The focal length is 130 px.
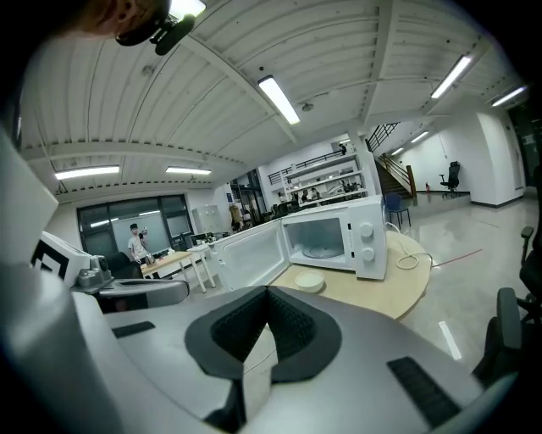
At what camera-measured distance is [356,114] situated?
232.0 cm

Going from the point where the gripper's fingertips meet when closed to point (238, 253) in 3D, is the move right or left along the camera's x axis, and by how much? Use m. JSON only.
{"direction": "left", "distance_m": 0.105}

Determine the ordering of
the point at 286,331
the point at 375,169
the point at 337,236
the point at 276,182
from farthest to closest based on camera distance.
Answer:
the point at 276,182
the point at 375,169
the point at 337,236
the point at 286,331

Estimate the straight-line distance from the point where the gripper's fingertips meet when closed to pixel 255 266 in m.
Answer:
0.420

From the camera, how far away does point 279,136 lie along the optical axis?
294.8 cm

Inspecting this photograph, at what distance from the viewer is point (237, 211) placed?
5.126m

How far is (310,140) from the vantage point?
10.223 feet

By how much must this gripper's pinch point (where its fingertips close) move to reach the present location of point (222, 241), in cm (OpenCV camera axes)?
(-14.9, 0.9, 30.4)

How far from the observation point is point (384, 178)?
4.194 m

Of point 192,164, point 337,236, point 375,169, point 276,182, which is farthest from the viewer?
point 276,182

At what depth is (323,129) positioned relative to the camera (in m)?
2.894

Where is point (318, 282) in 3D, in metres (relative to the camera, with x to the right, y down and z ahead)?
(0.161, 0.199, 0.387)

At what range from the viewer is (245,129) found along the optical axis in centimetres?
233.0

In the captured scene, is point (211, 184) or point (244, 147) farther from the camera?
point (211, 184)

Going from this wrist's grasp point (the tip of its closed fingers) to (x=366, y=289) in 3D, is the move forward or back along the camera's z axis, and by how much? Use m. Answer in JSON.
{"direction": "forward", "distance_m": 0.213}

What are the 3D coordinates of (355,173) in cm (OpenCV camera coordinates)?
(199.5, -114.0, 254.6)

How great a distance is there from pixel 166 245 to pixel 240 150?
3.669m

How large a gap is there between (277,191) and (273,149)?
2.301m

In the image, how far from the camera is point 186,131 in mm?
1807

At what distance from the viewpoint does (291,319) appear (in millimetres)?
71

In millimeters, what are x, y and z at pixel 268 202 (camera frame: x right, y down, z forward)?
(-59, -912, 5730)

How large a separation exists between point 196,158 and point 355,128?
4047 millimetres

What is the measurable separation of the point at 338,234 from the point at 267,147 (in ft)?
11.623

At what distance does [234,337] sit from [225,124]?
2.844m

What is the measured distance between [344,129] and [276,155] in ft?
6.714

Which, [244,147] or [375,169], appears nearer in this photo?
[244,147]

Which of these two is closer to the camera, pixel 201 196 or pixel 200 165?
pixel 200 165
